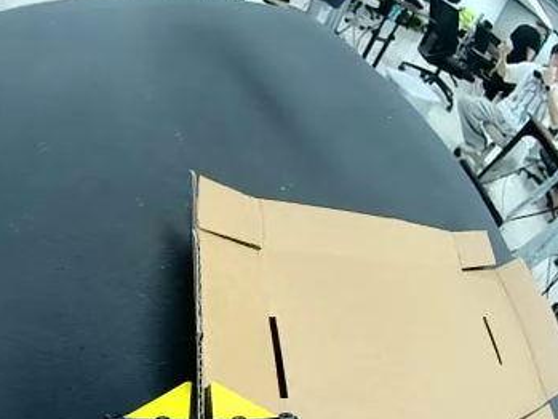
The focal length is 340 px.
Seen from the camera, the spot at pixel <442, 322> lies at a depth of 21cm.
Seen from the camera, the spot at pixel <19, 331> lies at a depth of 12cm.
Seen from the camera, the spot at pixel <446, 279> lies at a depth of 24cm.
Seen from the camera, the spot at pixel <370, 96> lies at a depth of 40cm.
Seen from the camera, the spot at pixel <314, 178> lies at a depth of 26cm.
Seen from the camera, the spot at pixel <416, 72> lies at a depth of 314cm.
